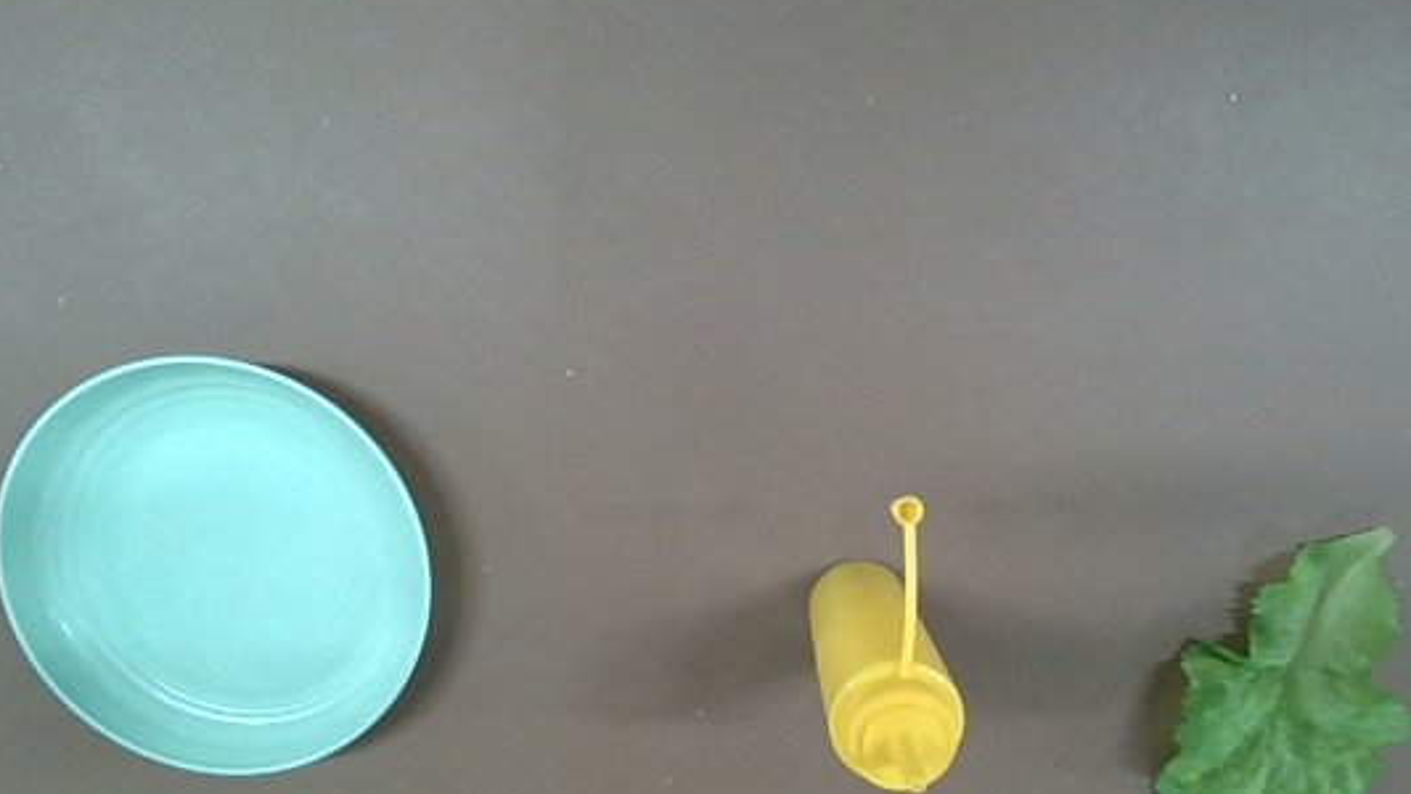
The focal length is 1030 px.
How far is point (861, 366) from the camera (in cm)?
47.0
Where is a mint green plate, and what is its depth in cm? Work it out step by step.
Pixel: (215, 559)
Opposite edges: (213, 358), (213, 771)
Apparent size = 771 − 358 = 413 px
Actual size ≈ 19.6 cm
Depth = focal length × actual size / apparent size = 1030 × 19.6 / 413 = 48.9 cm
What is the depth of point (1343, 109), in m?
0.45
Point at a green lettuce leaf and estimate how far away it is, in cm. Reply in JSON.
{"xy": [1285, 726], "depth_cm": 50.2}
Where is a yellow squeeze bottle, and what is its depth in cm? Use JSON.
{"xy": [890, 700], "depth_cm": 34.9}
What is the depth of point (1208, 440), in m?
0.48
